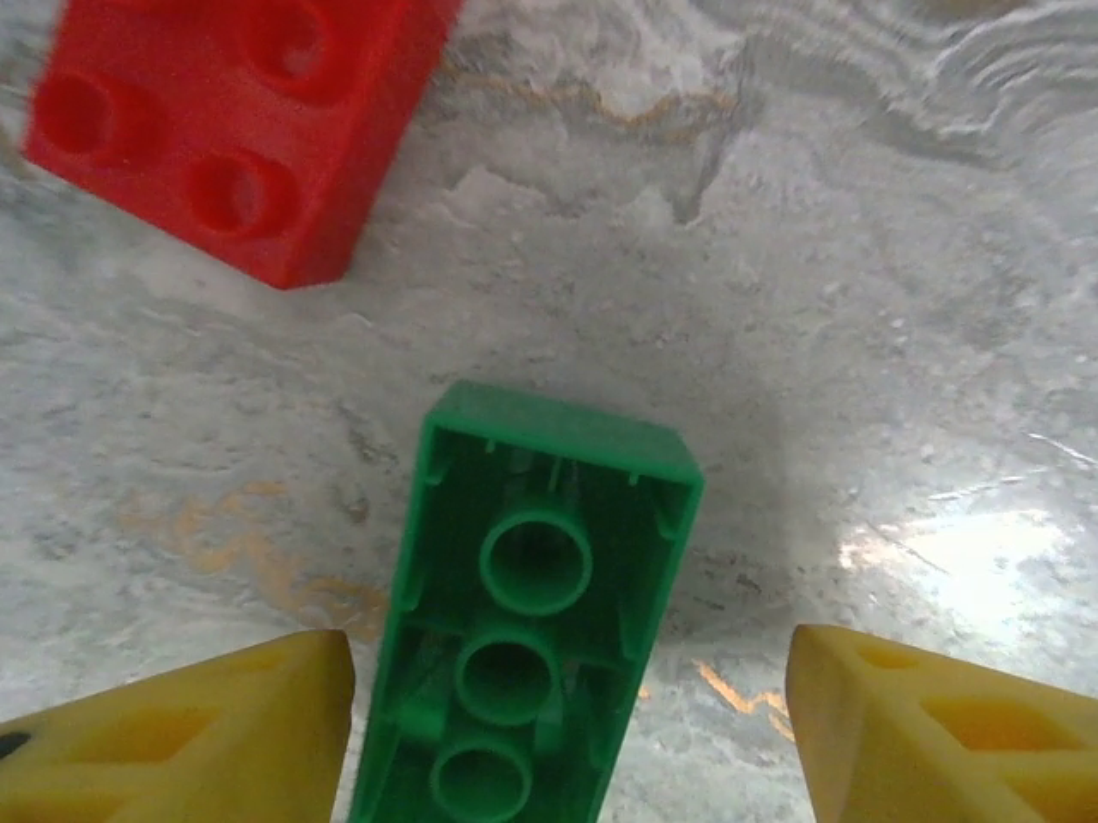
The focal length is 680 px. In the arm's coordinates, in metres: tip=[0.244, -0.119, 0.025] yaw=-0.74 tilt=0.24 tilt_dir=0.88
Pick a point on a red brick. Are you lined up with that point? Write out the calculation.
Red brick: at (241, 122)
Where the gripper would land: (566, 665)
Error right in the image ≈ -0.034 m
Error up in the image ≈ 0.069 m
Image right, in the arm's axes = (cos(yaw), sin(yaw)) = (cos(-0.74), sin(-0.74)) = (0.738, -0.674)
Image up, in the arm's axes = (-sin(yaw), cos(yaw)) = (0.674, 0.738)
Move = error right · image right + error up · image up = -0.034 · (0.738, -0.674) + 0.069 · (0.674, 0.738) = (0.021, 0.074) m
New position = tip + move = (0.244, -0.119) + (0.021, 0.074) = (0.265, -0.045) m
Length of the move = √(0.021² + 0.074²) = 0.077 m
Lined up (within 0.02 m)? 0.077 ≥ 0.02, so no
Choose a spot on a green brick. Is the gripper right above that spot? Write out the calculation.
Green brick: at (541, 602)
Where the gripper would land: (566, 665)
Error right in the image ≈ -0.003 m
Error up in the image ≈ 0.015 m
Image right, in the arm's axes = (cos(yaw), sin(yaw)) = (cos(-0.74), sin(-0.74)) = (0.738, -0.674)
Image up, in the arm's axes = (-sin(yaw), cos(yaw)) = (0.674, 0.738)
Move = error right · image right + error up · image up = -0.003 · (0.738, -0.674) + 0.015 · (0.674, 0.738) = (0.008, 0.013) m
New position = tip + move = (0.244, -0.119) + (0.008, 0.013) = (0.252, -0.106) m
Length of the move = √(0.008² + 0.013²) = 0.015 m
Lined up (within 0.02 m)? 0.015 < 0.02, so yes
